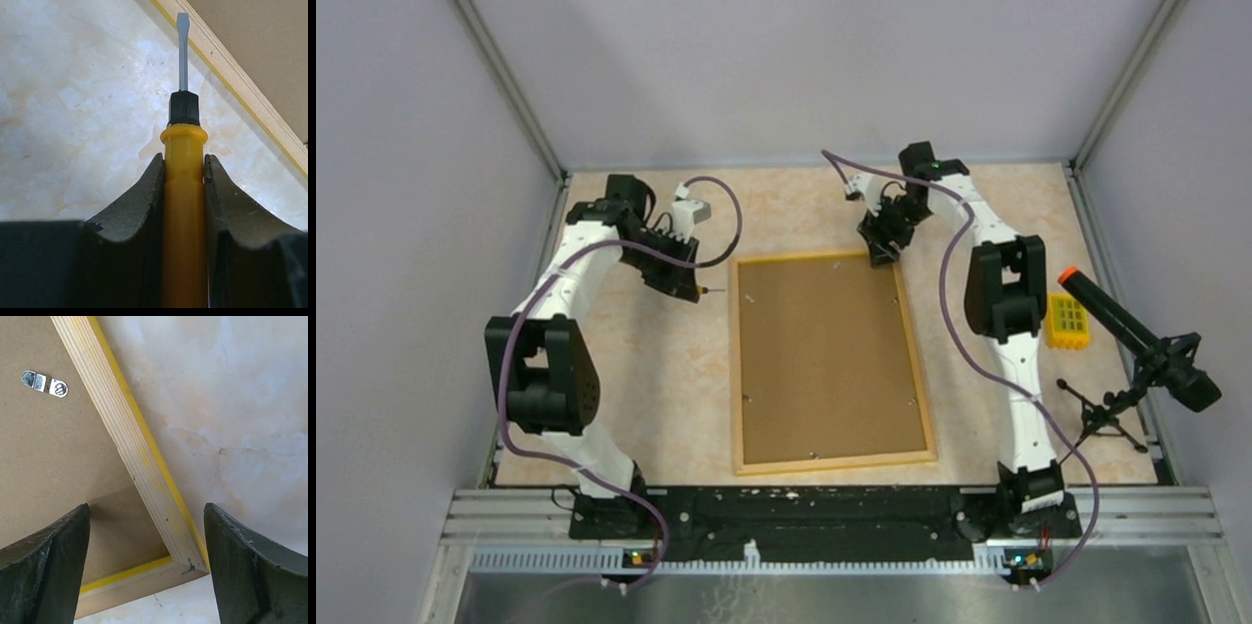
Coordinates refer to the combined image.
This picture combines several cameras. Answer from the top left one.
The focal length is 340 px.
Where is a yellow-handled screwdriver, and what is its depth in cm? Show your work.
Position in the image: (184, 167)
Edge pixels: (165, 161), (203, 161)
Span in the image = 203 − 165 = 38 px
Real span ≈ 1.4 cm
Distance from the camera = focal length × real span ÷ span in the image = 340 × 1.4 ÷ 38 = 12.5 cm
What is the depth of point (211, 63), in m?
0.255
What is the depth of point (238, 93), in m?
0.270
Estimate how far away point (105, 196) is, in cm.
27.4
